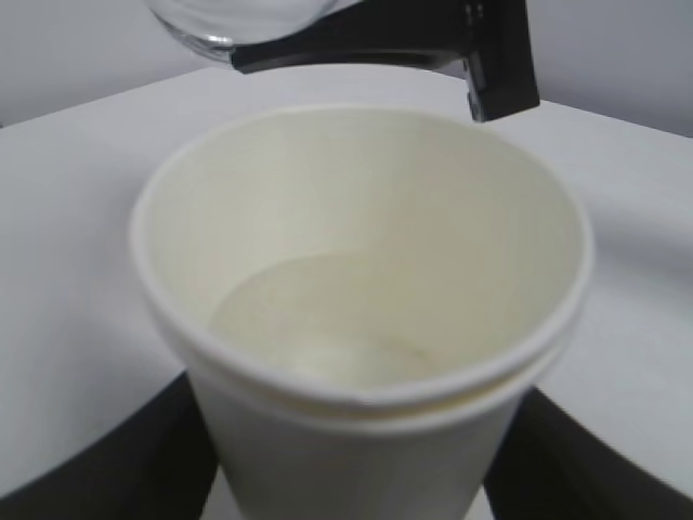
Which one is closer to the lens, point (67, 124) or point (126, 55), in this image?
Point (67, 124)
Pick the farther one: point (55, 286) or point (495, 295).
Point (55, 286)
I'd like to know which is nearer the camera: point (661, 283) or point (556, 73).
Point (661, 283)
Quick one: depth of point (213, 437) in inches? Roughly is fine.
4 in
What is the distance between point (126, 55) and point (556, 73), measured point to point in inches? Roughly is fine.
17 in
